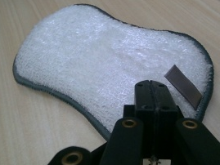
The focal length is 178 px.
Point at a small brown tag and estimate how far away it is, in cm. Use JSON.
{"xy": [182, 85], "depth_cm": 10.8}
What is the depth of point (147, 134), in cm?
7.7
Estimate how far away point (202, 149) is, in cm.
5.5
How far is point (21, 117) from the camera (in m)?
0.14
